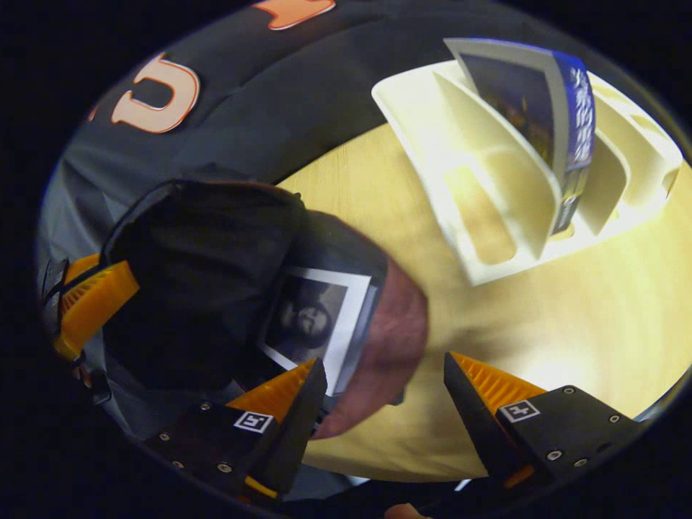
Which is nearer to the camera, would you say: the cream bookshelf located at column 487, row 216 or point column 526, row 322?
Point column 526, row 322 is closer.
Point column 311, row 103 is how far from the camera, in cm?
37.6 cm or so.
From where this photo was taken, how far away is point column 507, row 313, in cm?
Its depth is about 19.5 cm.
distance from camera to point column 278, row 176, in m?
0.598 m or so.
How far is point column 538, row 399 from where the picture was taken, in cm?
The camera is 5.2 cm from point column 538, row 399.
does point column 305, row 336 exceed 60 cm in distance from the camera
nope
